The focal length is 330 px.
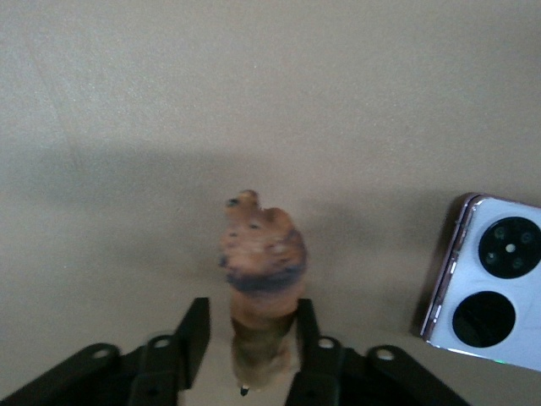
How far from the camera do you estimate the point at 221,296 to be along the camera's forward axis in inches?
7.37

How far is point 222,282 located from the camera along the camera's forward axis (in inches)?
7.31

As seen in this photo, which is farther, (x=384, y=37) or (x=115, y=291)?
(x=115, y=291)

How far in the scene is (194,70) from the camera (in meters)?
0.168

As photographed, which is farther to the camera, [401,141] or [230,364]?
[230,364]

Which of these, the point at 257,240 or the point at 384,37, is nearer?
the point at 257,240

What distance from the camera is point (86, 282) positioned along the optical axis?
0.623 ft

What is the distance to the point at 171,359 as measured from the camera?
10.9cm

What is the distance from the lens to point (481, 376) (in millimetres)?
189

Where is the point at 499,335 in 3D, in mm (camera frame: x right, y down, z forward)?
(119, 68, 171)

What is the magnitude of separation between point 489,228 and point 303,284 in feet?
0.323

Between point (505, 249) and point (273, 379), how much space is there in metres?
0.131

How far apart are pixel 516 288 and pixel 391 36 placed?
0.142 meters

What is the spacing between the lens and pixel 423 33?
160 millimetres

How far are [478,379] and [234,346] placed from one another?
5.80 inches

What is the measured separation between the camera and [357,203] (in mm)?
175

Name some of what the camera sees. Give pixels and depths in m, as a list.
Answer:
- lion statue (260,254): 0.119 m

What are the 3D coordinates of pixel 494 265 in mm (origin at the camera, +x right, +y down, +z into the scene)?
(112, 30, 164)
